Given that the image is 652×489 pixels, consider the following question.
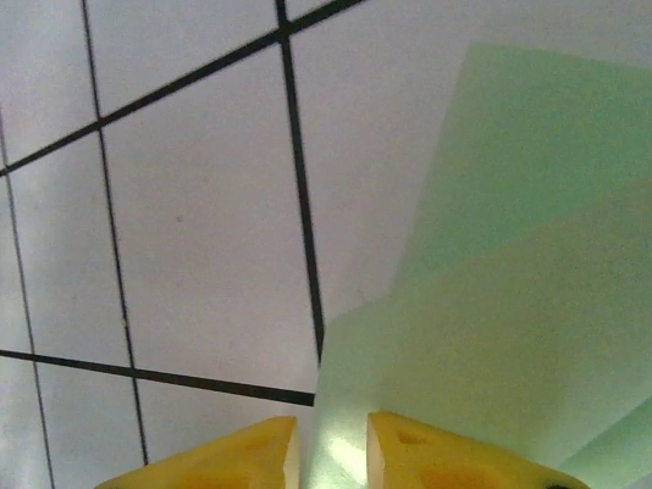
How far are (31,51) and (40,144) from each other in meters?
0.042

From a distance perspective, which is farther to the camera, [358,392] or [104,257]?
[104,257]

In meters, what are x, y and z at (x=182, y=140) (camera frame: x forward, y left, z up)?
(0.159, 0.047, 0.034)

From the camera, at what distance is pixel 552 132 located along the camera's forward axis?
0.091 meters

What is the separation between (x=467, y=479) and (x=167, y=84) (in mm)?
147

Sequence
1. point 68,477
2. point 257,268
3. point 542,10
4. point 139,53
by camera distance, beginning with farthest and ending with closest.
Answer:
point 68,477 > point 139,53 > point 257,268 > point 542,10

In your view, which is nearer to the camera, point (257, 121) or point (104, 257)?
point (257, 121)

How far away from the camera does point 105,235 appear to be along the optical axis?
0.639 ft

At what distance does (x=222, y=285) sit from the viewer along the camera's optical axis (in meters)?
0.153

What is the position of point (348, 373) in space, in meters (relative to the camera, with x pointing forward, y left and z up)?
(0.124, -0.006, -0.034)

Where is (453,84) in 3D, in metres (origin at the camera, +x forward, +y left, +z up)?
(0.103, -0.027, 0.034)

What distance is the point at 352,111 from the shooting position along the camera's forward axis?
0.388 ft

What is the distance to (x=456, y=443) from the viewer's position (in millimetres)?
75

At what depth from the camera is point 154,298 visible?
0.581 ft

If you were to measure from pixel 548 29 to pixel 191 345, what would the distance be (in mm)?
138

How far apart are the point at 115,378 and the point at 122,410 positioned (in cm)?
1.4

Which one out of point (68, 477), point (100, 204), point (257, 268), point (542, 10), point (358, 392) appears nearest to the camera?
point (542, 10)

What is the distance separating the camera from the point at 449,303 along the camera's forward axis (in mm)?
105

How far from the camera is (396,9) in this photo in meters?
0.109

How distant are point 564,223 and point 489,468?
0.155 ft

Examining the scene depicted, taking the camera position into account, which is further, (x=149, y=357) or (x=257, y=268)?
(x=149, y=357)

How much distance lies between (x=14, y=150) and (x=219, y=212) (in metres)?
0.160

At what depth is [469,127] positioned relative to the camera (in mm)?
101
